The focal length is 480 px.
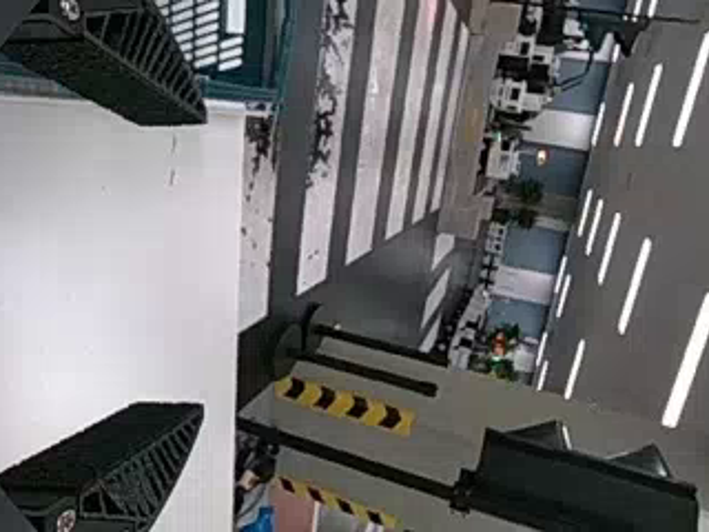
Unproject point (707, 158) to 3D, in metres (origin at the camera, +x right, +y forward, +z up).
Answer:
(3.391, 4.352, 1.033)

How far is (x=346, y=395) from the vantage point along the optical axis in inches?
105.77

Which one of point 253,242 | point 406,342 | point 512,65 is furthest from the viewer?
point 512,65

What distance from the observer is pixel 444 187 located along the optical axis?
6.56 meters

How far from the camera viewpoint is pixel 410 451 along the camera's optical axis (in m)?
2.54

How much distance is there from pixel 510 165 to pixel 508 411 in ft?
23.81

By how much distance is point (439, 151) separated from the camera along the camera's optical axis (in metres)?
5.75

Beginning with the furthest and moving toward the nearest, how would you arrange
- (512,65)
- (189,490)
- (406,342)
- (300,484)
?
1. (512,65)
2. (406,342)
3. (300,484)
4. (189,490)

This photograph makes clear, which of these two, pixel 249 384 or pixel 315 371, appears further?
pixel 315 371

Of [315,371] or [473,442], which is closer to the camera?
[473,442]

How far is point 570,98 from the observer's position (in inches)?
508.57

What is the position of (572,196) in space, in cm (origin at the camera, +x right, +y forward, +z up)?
(633.2, 1348.7, 202.5)

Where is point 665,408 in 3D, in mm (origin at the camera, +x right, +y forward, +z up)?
(2686, 3951, -1236)

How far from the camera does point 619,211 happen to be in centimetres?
783.5

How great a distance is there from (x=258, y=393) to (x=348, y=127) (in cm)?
165.2

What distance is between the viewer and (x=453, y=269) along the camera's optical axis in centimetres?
923.2

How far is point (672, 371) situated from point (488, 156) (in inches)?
214.36

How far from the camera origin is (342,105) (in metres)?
2.80

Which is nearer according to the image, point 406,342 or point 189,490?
point 189,490

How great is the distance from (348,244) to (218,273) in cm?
275.6

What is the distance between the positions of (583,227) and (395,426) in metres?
10.37

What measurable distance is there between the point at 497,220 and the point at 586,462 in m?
13.43

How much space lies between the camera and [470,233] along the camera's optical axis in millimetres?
6612
